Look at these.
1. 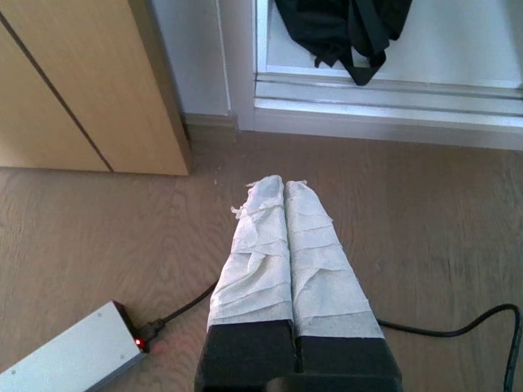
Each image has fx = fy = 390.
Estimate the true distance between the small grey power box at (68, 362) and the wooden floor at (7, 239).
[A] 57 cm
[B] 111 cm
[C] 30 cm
C

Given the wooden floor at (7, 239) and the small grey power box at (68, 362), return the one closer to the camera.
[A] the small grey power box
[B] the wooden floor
A

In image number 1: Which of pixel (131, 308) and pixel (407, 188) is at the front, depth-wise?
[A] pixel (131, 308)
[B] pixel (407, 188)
A

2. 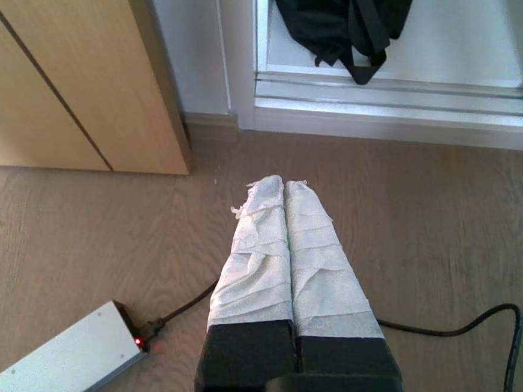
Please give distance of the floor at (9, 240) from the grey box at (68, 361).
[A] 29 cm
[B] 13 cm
A

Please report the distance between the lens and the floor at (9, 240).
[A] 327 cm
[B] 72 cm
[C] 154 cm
B

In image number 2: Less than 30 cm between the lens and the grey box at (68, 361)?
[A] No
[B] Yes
A

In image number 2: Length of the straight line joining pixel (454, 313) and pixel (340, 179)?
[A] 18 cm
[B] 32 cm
B

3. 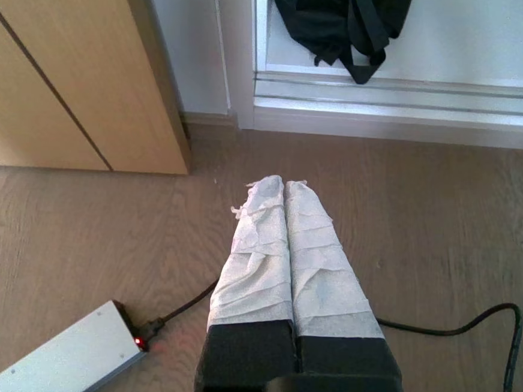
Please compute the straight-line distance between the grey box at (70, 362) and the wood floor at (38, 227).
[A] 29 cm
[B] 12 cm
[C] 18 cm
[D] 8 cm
A

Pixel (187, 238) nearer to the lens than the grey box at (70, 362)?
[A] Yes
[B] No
B

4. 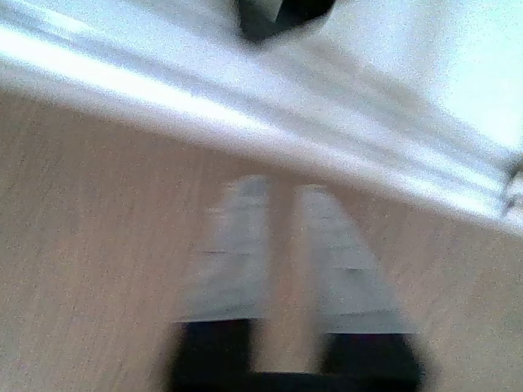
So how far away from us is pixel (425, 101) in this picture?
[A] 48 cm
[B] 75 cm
A

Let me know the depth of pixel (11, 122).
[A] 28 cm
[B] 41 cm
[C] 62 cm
A

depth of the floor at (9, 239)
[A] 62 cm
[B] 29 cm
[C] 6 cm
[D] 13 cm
B

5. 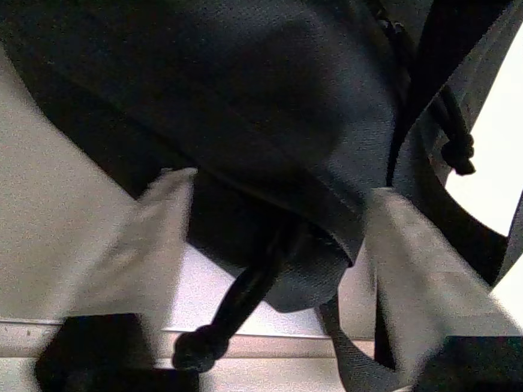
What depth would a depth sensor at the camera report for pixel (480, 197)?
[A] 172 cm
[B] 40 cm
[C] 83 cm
B

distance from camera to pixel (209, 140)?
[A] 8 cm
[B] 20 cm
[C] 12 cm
C

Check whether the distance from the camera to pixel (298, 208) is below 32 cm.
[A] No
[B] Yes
B

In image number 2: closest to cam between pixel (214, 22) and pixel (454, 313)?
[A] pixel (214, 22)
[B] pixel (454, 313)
A

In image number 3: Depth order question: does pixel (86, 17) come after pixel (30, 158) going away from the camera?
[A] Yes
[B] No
B

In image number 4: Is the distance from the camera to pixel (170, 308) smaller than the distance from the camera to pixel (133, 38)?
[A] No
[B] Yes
A

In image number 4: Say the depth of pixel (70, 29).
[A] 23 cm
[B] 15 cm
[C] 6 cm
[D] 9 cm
A

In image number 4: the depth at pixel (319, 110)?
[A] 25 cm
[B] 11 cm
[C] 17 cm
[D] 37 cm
D

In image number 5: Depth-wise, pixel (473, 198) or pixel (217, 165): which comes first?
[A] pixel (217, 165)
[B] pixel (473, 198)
A

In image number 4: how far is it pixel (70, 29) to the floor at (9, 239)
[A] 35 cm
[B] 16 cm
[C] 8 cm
B

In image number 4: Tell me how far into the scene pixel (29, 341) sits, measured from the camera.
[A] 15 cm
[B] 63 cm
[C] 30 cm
C

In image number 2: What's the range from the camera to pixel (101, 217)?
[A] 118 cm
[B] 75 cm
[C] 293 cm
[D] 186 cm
B

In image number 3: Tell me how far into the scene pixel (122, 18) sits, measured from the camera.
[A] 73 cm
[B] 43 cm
B

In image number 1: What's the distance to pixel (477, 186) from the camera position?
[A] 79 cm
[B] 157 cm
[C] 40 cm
A

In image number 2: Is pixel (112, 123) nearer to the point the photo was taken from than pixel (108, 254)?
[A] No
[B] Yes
B

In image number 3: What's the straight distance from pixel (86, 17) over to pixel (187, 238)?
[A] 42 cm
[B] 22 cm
A

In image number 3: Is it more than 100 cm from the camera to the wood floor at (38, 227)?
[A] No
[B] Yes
A

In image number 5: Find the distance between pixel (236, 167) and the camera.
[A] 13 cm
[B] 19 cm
A

